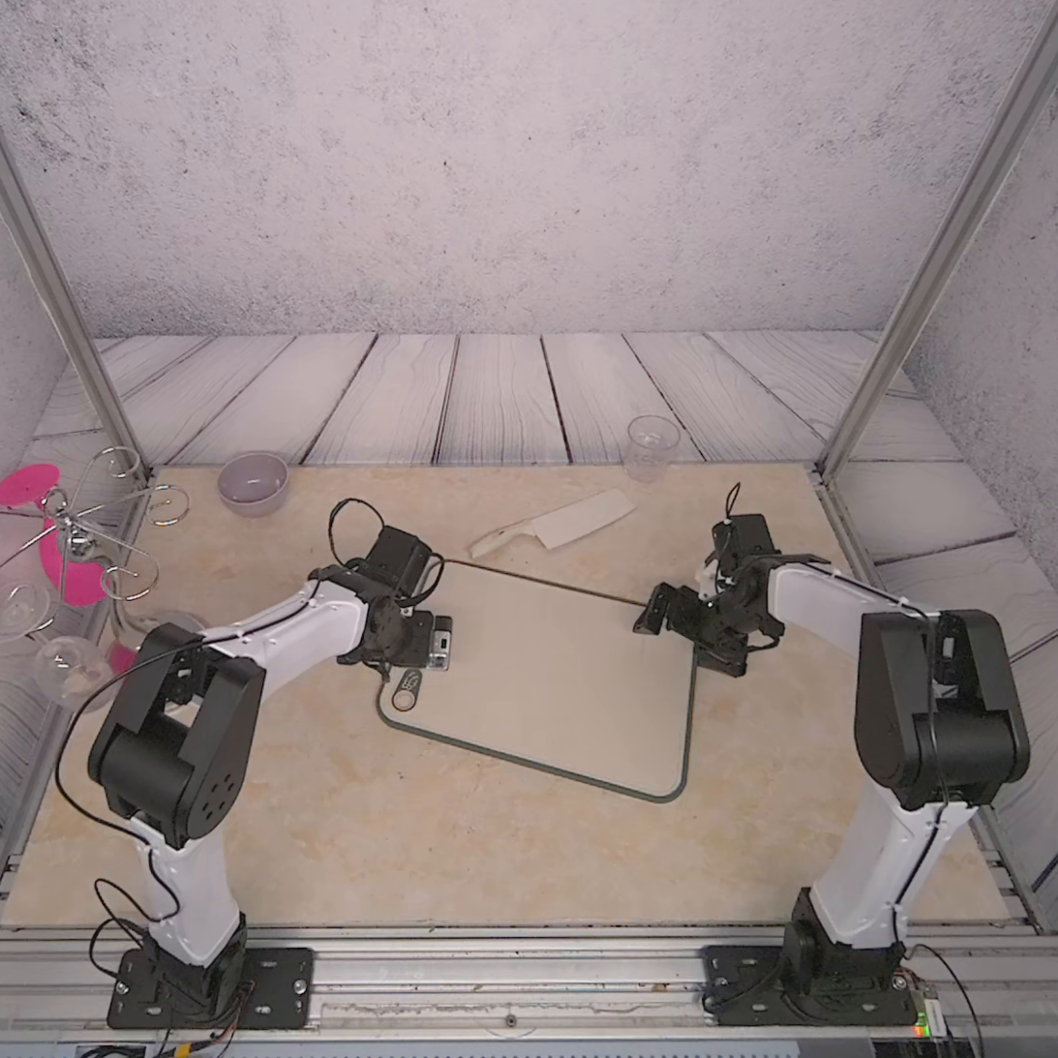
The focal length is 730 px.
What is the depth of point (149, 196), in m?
0.930
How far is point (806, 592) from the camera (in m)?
0.667
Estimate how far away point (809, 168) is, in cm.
90.3
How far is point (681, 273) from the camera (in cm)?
100.5
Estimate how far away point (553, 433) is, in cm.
121.8
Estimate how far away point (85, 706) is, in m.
0.496
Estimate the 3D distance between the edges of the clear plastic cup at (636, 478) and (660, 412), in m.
0.114
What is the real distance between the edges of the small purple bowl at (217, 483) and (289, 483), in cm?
11.4
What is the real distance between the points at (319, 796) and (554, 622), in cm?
38.9
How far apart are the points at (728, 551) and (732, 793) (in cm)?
29.0
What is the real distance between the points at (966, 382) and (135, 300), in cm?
113.1
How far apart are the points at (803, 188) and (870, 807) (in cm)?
74.1
